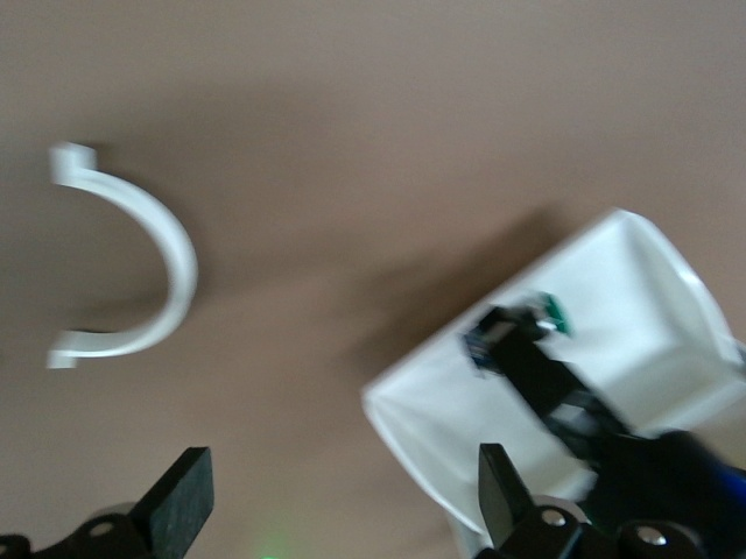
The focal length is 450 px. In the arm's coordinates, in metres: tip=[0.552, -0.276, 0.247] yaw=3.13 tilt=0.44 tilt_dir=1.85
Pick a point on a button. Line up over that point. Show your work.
Button: pixel (549, 315)
Where the gripper would land: (321, 214)
Error right in the image ≈ 0.166 m
Error up in the image ≈ -0.058 m
Image right, in the arm's axes = (cos(yaw), sin(yaw)) = (cos(3.13), sin(3.13)) = (-1.000, 0.012)
Image up, in the arm's axes = (-sin(yaw), cos(yaw)) = (-0.012, -1.000)
Move = error right × image right + error up × image up = 0.166 × (-1.000, 0.012) + (-0.058) × (-0.012, -1.000) = (-0.165, 0.060) m
Goal = tip + move = (0.552, -0.276) + (-0.165, 0.060) = (0.387, -0.216) m
Length of the move = √((-0.165)² + 0.060²) = 0.176 m
Already lined up (within 0.02 m)? 0.176 ≥ 0.02, so no
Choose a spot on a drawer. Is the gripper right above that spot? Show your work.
Drawer: pixel (466, 408)
Where the gripper would land: (321, 214)
Error right in the image ≈ 0.140 m
Error up in the image ≈ -0.229 m
Image right, in the arm's axes = (cos(yaw), sin(yaw)) = (cos(3.13), sin(3.13)) = (-1.000, 0.012)
Image up, in the arm's axes = (-sin(yaw), cos(yaw)) = (-0.012, -1.000)
Move = error right × image right + error up × image up = 0.140 × (-1.000, 0.012) + (-0.229) × (-0.012, -1.000) = (-0.137, 0.231) m
Goal = tip + move = (0.552, -0.276) + (-0.137, 0.231) = (0.415, -0.045) m
Length of the move = √((-0.137)² + 0.231²) = 0.269 m
Lined up (within 0.02 m)? 0.269 ≥ 0.02, so no
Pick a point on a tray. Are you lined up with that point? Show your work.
Tray: pixel (652, 326)
Where the gripper would land: (321, 214)
Error right in the image ≈ 0.293 m
Error up in the image ≈ -0.108 m
Image right, in the arm's axes = (cos(yaw), sin(yaw)) = (cos(3.13), sin(3.13)) = (-1.000, 0.012)
Image up, in the arm's axes = (-sin(yaw), cos(yaw)) = (-0.012, -1.000)
Move = error right × image right + error up × image up = 0.293 × (-1.000, 0.012) + (-0.108) × (-0.012, -1.000) = (-0.292, 0.112) m
Goal = tip + move = (0.552, -0.276) + (-0.292, 0.112) = (0.260, -0.164) m
Length of the move = √((-0.292)² + 0.112²) = 0.313 m
Lined up (within 0.02 m)? 0.313 ≥ 0.02, so no
